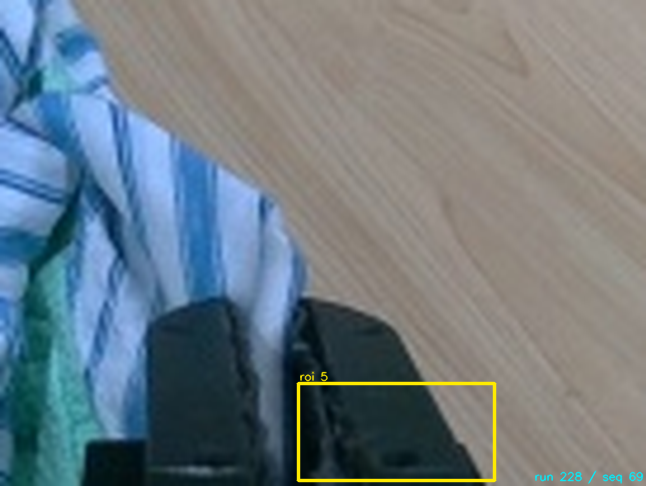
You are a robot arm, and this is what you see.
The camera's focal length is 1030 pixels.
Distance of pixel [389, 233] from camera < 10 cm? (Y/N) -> N.
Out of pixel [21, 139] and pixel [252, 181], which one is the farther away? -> Pixel [252, 181], it's more distant.
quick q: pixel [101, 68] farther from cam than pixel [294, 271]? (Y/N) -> Y.
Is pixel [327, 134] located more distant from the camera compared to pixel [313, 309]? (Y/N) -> Y.
